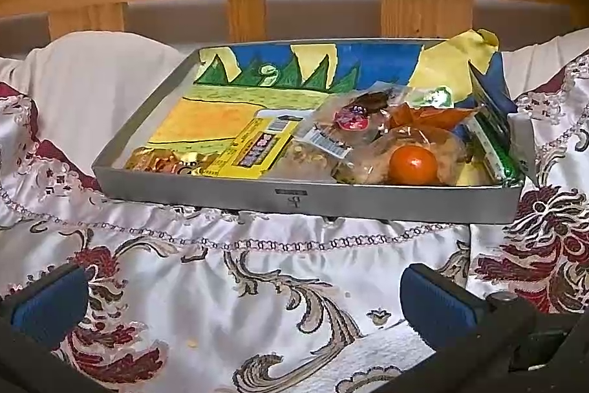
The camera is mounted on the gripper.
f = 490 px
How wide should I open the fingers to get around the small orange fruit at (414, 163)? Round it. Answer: 3 cm.
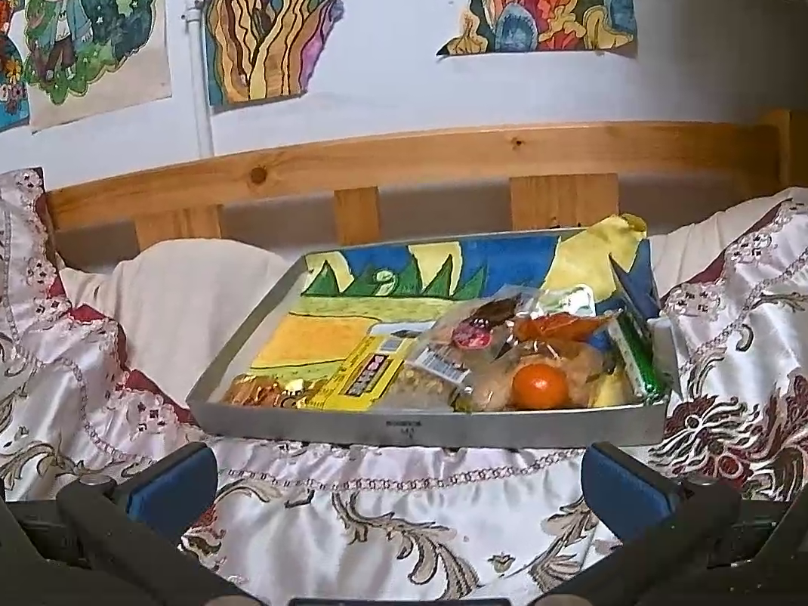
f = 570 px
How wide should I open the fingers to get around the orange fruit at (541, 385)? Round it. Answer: 3 cm.
